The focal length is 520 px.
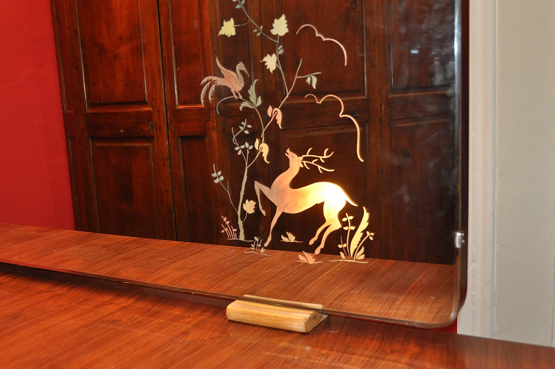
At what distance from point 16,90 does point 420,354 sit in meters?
1.35

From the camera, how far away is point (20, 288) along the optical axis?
0.99 meters

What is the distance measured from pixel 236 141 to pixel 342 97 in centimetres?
21

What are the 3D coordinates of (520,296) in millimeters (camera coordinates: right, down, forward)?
(441, 203, 947)

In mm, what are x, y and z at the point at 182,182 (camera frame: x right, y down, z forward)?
(-192, -5, 1066)

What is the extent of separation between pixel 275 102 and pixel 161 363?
0.41m

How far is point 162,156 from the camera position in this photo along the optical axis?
1149 mm

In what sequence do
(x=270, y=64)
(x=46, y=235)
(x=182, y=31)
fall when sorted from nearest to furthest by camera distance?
(x=270, y=64) → (x=182, y=31) → (x=46, y=235)

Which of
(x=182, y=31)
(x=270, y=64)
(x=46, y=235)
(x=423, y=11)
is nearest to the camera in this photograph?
(x=423, y=11)

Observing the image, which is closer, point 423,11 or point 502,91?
point 423,11

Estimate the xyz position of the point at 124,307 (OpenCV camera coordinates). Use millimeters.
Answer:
(-253, 203, 871)

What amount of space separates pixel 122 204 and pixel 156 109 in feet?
0.84

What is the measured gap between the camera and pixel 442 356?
2.11ft

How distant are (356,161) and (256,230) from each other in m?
0.22

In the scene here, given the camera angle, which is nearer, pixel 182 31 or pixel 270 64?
pixel 270 64

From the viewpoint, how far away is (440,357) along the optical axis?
644 millimetres

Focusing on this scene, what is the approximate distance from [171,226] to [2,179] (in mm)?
738

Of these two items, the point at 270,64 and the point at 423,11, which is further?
the point at 270,64

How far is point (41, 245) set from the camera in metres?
1.13

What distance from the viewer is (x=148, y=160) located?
1.17m

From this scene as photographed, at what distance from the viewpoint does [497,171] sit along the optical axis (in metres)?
0.89

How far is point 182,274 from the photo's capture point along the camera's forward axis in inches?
35.5

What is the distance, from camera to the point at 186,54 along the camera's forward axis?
0.96 metres
